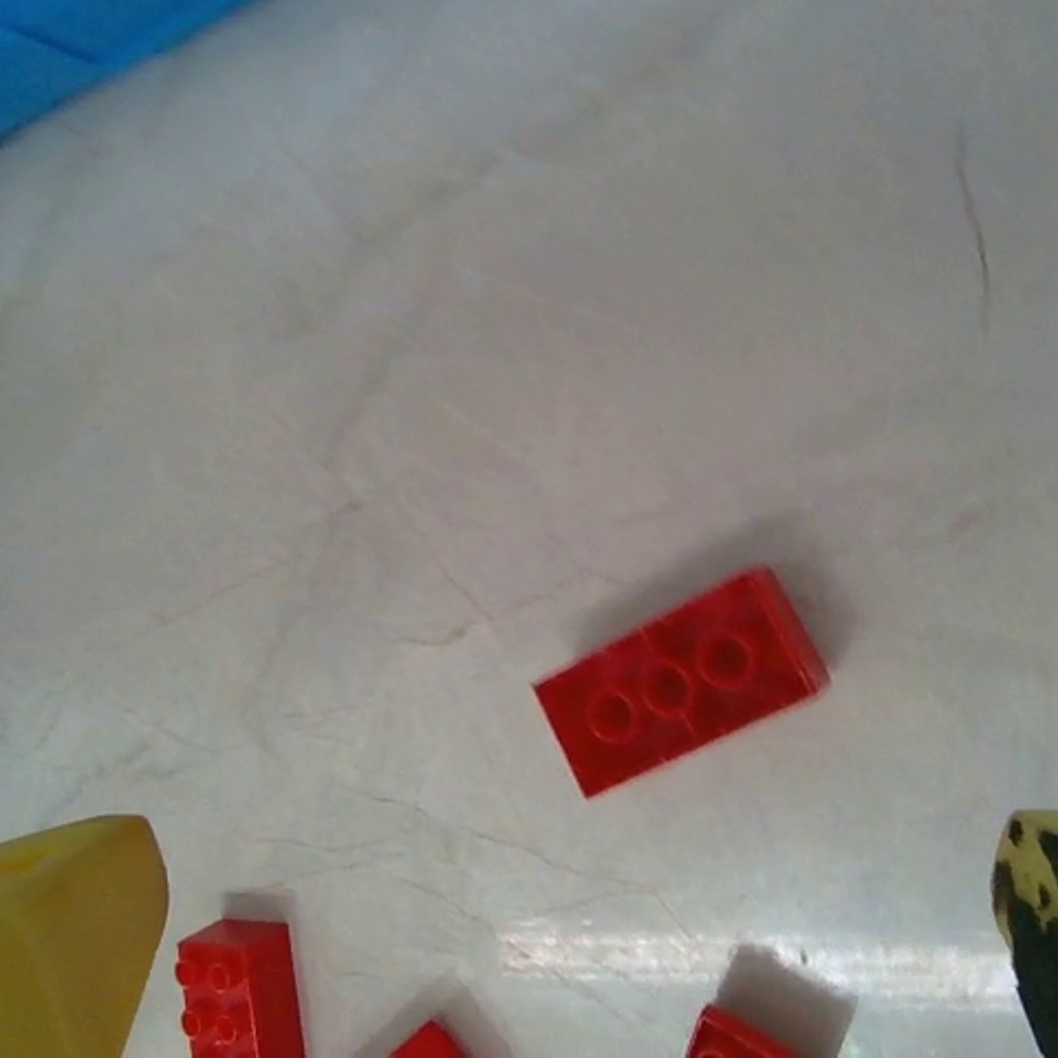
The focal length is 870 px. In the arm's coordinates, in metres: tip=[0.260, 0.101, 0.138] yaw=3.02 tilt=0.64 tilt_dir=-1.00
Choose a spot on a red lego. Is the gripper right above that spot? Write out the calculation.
Red lego: pixel (728, 660)
Spot straight below the gripper: (788, 694)
Gap right in the image ≈ -0.015 m
Gap up in the image ≈ 0.006 m
Image right, in the arm's axes = (cos(yaw), sin(yaw)) = (cos(3.02), sin(3.02)) = (-0.993, 0.121)
Image up, in the arm's axes = (-sin(yaw), cos(yaw)) = (-0.121, -0.993)
Move = gap right × image right + gap up × image up = -0.015 × (-0.993, 0.121) + 0.006 × (-0.121, -0.993) = (0.014, -0.008) m
Goal = tip + move = (0.260, 0.101) + (0.014, -0.008) = (0.274, 0.093) m
Length of the move = √(0.014² + (-0.008)²) = 0.016 m
Lined up (within 0.02 m)? 0.016 < 0.02, so yes
